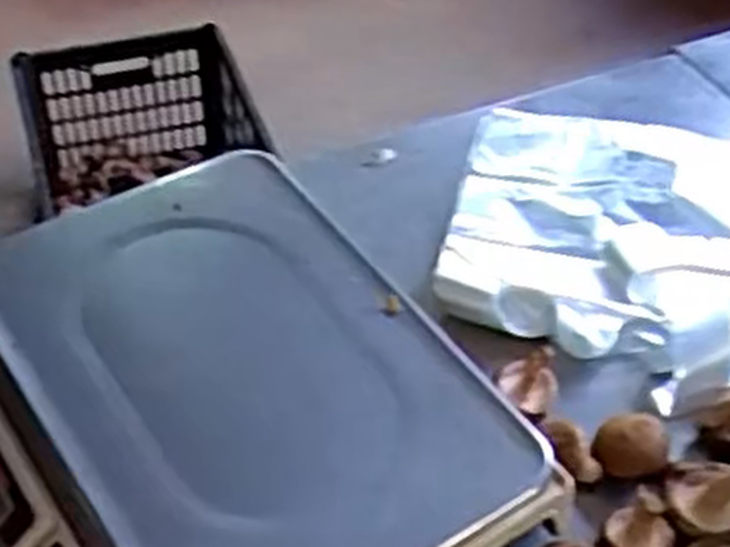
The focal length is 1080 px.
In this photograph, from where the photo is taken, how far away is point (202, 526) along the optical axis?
0.54m

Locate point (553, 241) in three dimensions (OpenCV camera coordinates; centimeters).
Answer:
(14.1, -2.3, 81.3)

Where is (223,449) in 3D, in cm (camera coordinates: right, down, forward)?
(-7.6, 9.5, 57.9)

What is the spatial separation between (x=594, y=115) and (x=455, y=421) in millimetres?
428

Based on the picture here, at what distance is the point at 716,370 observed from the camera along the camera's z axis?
0.72 metres

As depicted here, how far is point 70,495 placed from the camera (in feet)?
1.83

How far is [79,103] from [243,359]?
140.3 cm

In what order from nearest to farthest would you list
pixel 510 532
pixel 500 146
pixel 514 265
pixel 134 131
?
pixel 510 532
pixel 514 265
pixel 500 146
pixel 134 131

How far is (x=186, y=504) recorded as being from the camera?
548 millimetres

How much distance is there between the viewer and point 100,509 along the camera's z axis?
544 mm

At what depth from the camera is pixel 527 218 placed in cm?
83.2

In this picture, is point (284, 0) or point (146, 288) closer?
point (146, 288)

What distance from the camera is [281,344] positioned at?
62.2 centimetres

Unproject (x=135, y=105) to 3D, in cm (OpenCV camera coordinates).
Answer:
(-40.8, -29.5, 193.6)

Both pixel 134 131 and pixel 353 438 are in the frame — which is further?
pixel 134 131

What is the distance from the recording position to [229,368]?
614mm

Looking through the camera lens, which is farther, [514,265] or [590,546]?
[514,265]

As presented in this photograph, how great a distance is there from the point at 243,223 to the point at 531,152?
0.30 metres

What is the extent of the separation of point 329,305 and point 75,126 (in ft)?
4.67

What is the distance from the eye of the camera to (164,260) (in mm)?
666

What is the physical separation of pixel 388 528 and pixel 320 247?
19.1 cm

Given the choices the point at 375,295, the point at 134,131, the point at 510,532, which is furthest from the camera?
the point at 134,131

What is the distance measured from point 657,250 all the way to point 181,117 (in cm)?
132.4
